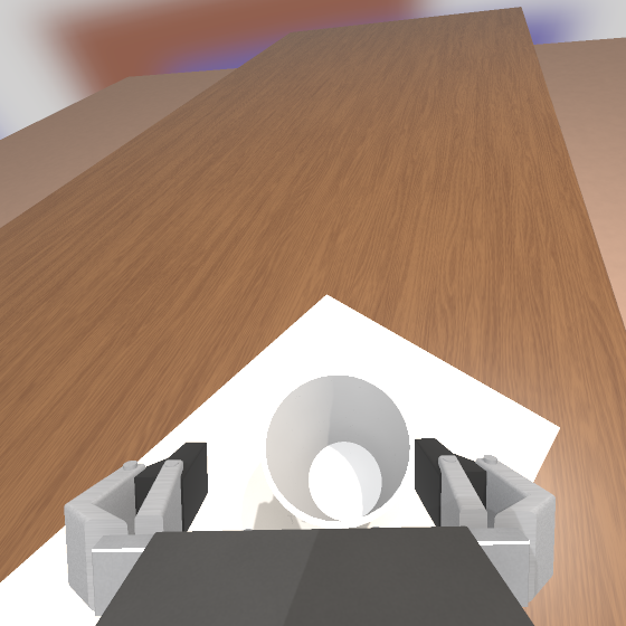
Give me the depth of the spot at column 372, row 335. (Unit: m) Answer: 0.342
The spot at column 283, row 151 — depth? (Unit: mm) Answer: 673
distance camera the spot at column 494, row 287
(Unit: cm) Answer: 36.3
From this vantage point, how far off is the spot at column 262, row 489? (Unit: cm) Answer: 26.0
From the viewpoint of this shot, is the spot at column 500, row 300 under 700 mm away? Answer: Yes
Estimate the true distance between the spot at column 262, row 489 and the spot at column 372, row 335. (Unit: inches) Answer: 6.9
